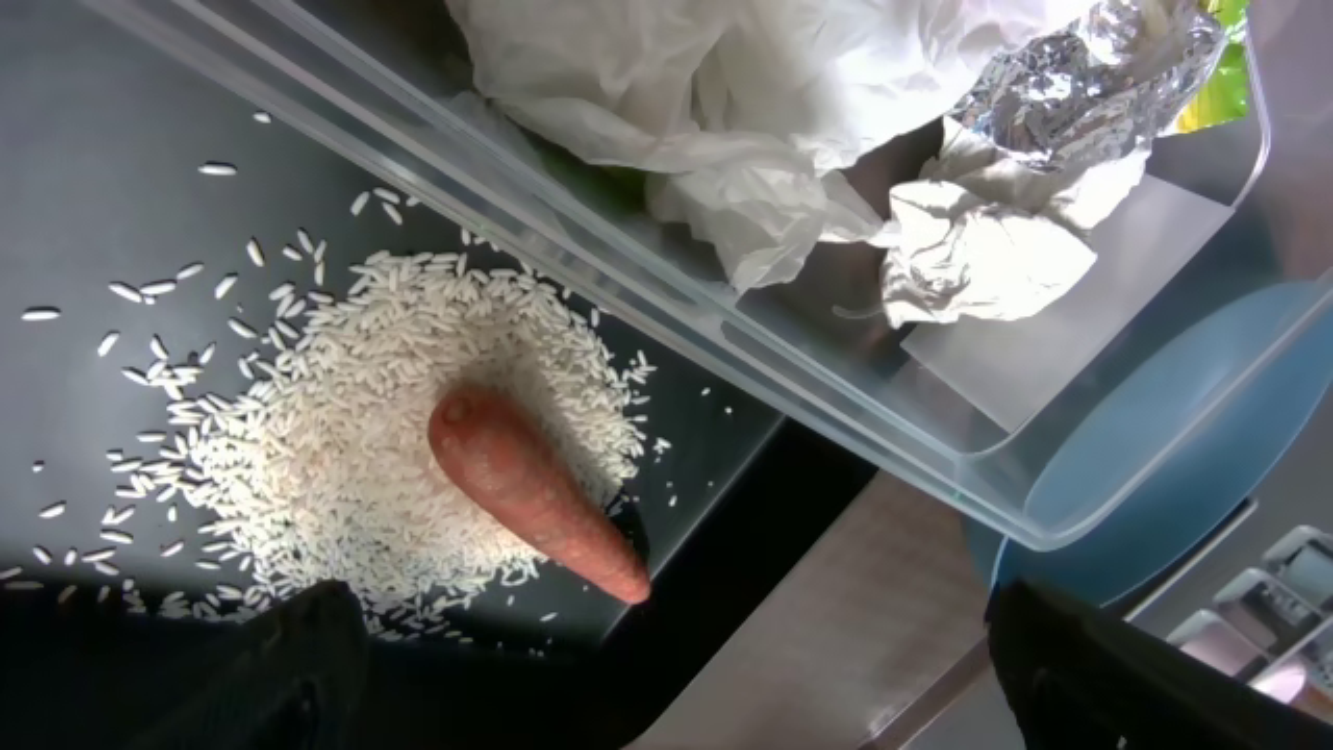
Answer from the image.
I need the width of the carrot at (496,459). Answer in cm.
2.3 cm
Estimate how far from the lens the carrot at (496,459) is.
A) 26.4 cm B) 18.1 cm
B) 18.1 cm
